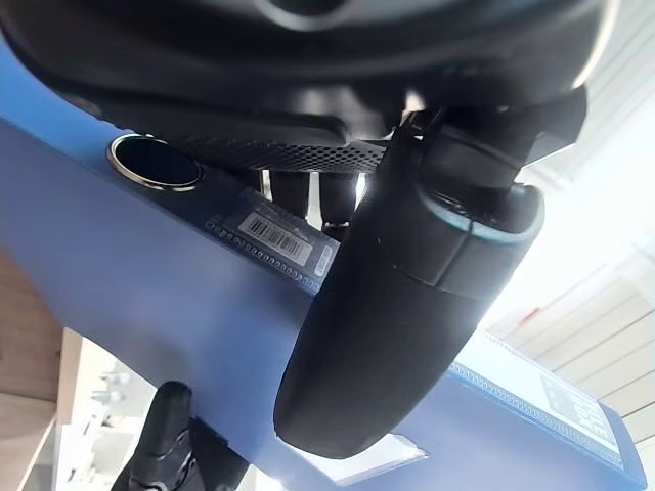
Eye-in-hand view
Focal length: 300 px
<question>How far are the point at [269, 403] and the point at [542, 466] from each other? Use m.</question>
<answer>0.124 m</answer>
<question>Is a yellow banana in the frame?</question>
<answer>No</answer>
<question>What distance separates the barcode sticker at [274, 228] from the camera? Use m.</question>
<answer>0.101 m</answer>
